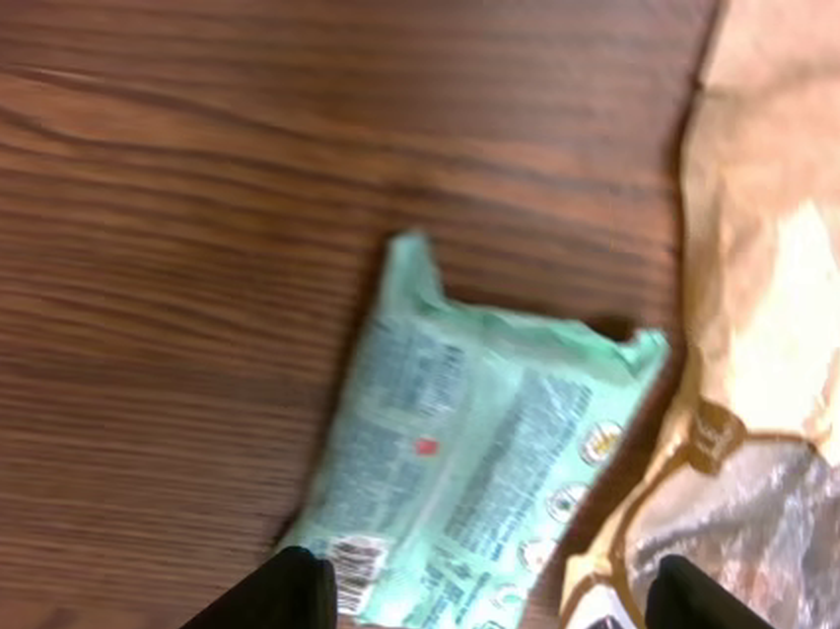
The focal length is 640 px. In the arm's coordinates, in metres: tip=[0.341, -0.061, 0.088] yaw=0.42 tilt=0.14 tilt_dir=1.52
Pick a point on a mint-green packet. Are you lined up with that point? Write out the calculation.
Mint-green packet: pixel (493, 395)
Where the gripper would land: (465, 402)
Error right in the picture: about 0.007 m
Error up in the picture: about 0.003 m
Picture right, in the arm's axes = (cos(yaw), sin(yaw)) = (cos(0.42), sin(0.42)) = (0.913, 0.408)
Picture up, in the arm's axes = (-sin(yaw), cos(yaw)) = (-0.408, 0.913)
Move = error right * picture right + error up * picture up = 0.007 * (0.913, 0.408) + 0.003 * (-0.408, 0.913) = (0.005, 0.006) m
Goal = tip + move = (0.341, -0.061) + (0.005, 0.006) = (0.346, -0.055) m
Length of the move = sqrt(0.005^2 + 0.006^2) = 0.008 m
Lined up (within 0.02 m)? 0.008 < 0.02, so yes
